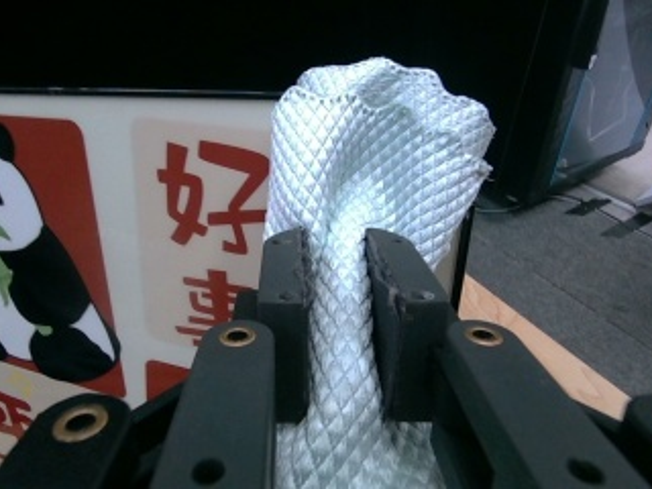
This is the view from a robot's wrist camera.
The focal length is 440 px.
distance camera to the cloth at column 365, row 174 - 107 millimeters.
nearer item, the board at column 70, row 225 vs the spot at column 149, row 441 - The spot at column 149, row 441.
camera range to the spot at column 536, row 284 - 1318 millimeters.
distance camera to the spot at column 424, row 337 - 76 millimeters.
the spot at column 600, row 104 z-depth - 1447 millimeters.
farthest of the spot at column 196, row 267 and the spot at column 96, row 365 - The spot at column 96, row 365.
